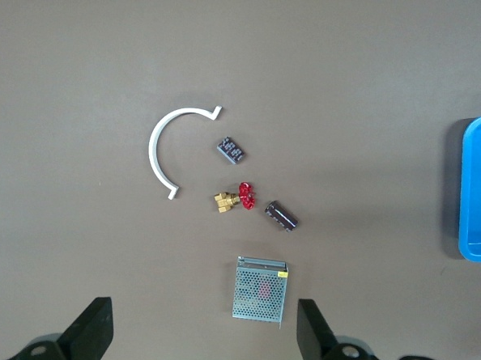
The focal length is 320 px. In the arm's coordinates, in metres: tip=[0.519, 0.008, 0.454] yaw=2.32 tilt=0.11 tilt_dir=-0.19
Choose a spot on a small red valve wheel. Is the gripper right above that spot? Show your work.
Small red valve wheel: at (246, 194)
Going straight down, the gripper lands at: (239, 196)
Gap right in the picture ≈ 0.013 m
Gap up in the picture ≈ 0.004 m
Picture right, in the arm's axes = (cos(yaw), sin(yaw)) = (cos(2.32), sin(2.32)) = (-0.681, 0.732)
Picture up, in the arm's axes = (-sin(yaw), cos(yaw)) = (-0.732, -0.681)
Move = gap right × picture right + gap up × picture up = 0.013 × (-0.681, 0.732) + 0.004 × (-0.732, -0.681) = (-0.012, 0.007) m
Target = tip + move = (0.519, 0.008) + (-0.012, 0.007) = (0.507, 0.015) m
Length of the move = √((-0.012)² + 0.007²) = 0.014 m
Lined up (within 0.02 m)? 0.014 < 0.02, so yes
